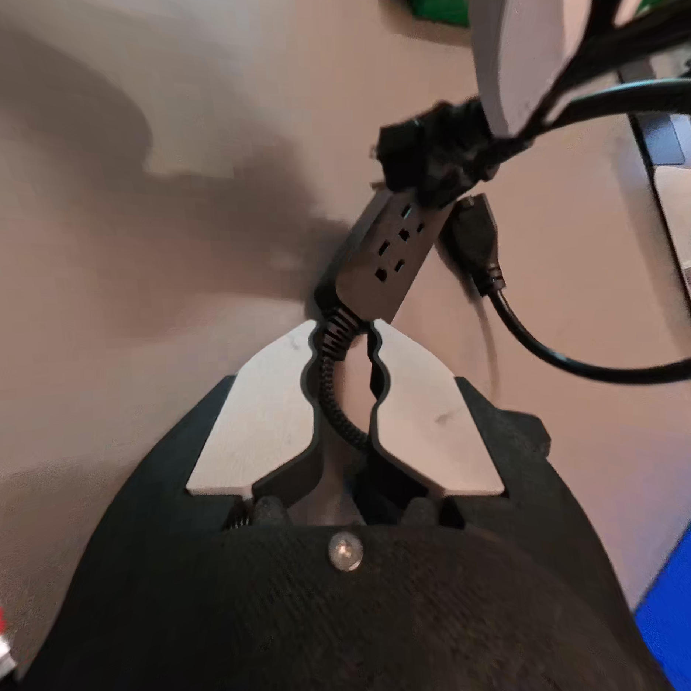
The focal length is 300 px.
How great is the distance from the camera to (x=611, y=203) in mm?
300

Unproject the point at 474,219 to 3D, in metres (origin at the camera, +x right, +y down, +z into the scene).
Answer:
(0.084, -0.082, 0.193)

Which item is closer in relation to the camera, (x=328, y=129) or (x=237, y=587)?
(x=237, y=587)

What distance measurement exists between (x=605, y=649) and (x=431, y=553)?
2.4 cm

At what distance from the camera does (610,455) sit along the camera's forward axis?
0.241 m

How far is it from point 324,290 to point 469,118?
8.4cm

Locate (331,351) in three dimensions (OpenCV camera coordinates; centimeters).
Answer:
(-0.7, 0.3, 14.2)

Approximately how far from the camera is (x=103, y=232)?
13.0 centimetres

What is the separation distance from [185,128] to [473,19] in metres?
0.144

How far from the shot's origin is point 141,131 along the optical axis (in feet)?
0.466

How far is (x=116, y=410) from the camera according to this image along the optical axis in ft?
0.404

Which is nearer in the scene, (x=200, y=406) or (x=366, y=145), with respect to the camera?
(x=200, y=406)

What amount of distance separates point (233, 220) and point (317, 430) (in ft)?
0.415

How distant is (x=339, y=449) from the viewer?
15.7cm

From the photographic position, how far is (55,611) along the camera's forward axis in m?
0.108

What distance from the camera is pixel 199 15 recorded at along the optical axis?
6.37 inches

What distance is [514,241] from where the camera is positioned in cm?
23.6

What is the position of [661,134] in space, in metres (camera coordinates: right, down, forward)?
(0.392, -0.263, 0.368)

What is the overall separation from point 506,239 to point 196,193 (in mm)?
217

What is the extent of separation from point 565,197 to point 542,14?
27.3 cm

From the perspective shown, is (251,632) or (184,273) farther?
(184,273)

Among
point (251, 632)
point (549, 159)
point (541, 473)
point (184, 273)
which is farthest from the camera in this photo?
point (549, 159)

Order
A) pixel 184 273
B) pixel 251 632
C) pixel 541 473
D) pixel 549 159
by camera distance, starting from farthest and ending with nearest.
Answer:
pixel 549 159 → pixel 184 273 → pixel 541 473 → pixel 251 632
